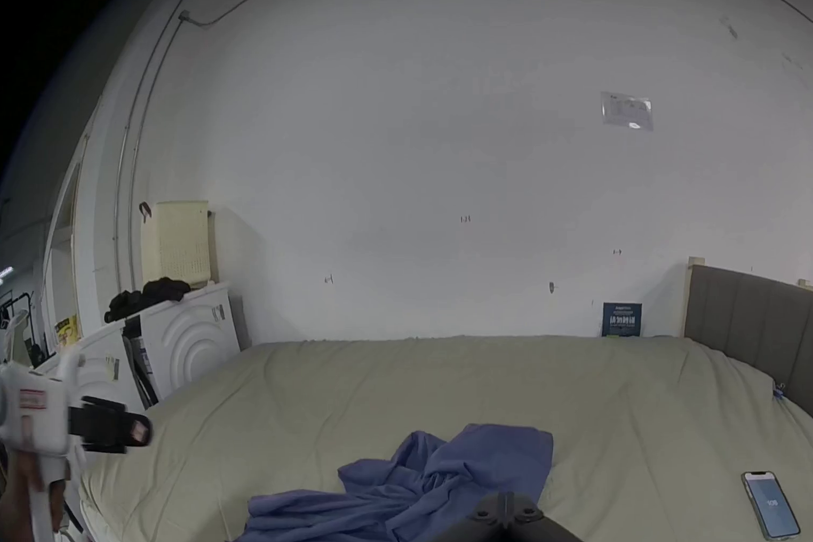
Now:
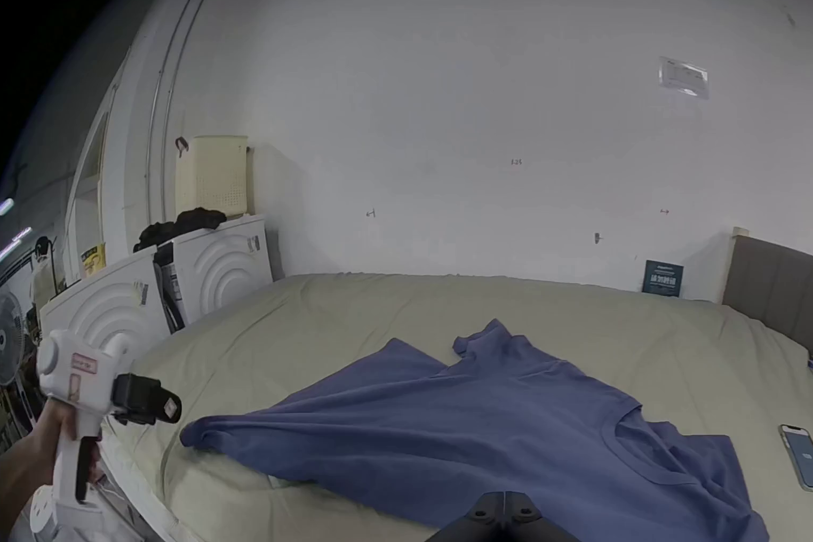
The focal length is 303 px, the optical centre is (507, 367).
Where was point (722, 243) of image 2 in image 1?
[678, 275]
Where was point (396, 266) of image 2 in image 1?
[358, 331]
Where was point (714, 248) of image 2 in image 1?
[671, 282]
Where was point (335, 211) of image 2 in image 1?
[295, 277]
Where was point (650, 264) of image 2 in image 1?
[607, 306]
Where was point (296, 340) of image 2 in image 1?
[261, 425]
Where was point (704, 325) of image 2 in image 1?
[664, 368]
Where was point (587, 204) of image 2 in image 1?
[539, 254]
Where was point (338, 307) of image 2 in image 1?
[300, 385]
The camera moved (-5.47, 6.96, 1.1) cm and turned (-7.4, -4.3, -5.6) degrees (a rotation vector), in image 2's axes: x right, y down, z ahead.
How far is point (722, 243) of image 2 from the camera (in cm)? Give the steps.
Match in image 1: (678, 275)
Lens distortion: too large to triangulate
Depth by eye ≈ 103.1 cm
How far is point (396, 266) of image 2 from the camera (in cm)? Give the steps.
Match in image 1: (358, 331)
Lens distortion: too large to triangulate
Depth by eye ≈ 128.3 cm
